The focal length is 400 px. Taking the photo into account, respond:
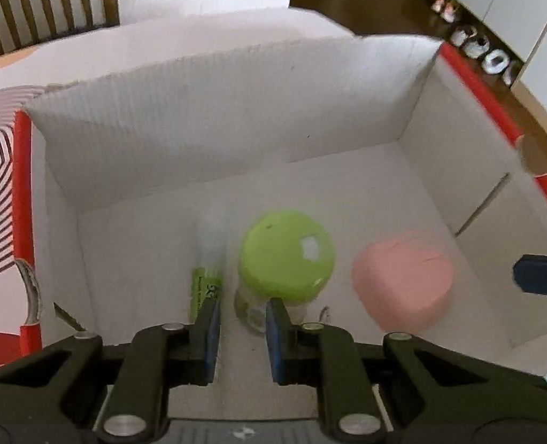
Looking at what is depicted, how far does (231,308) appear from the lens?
0.807 ft

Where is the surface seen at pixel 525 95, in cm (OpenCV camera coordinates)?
(124.8, -60.2, 161.1)

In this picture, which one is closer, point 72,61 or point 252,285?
point 252,285

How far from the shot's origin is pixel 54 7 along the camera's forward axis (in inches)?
32.91

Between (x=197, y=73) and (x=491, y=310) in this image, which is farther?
(x=491, y=310)

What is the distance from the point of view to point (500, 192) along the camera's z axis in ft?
0.771

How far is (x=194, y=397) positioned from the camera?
0.704ft

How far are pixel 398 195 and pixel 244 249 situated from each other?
171 mm

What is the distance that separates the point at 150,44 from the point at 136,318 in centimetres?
28.3

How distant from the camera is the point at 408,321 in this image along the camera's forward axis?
0.238 metres

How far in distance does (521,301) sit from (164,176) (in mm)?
263

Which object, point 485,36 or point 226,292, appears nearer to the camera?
point 226,292

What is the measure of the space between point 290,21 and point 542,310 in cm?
38.5

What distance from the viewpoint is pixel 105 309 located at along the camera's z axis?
0.764 feet

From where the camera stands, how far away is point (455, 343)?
0.250 metres

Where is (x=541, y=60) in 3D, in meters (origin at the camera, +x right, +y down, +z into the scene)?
(1.263, -0.729, 1.438)

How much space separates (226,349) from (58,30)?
3.458ft

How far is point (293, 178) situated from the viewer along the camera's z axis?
302 mm

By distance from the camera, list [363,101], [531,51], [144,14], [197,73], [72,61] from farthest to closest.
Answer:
[531,51] → [144,14] → [72,61] → [363,101] → [197,73]

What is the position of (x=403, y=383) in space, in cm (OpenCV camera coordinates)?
(2.9, 3.6, 8.0)

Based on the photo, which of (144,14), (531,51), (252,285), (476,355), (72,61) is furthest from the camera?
(531,51)

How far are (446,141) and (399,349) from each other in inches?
9.04

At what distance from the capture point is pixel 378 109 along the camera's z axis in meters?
0.291
